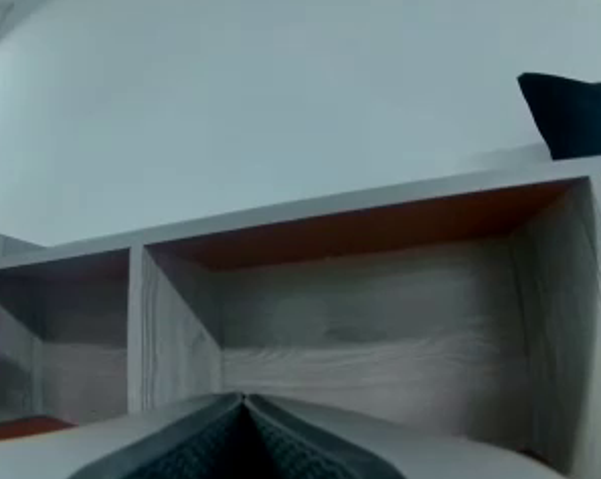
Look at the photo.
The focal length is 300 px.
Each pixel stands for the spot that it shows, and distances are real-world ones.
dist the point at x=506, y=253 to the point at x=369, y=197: 0.20 m
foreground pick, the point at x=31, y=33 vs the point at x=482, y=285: the point at x=482, y=285
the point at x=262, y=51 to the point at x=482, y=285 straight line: 0.41 m
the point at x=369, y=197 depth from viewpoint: 0.18 m
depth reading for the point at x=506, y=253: 0.28 m
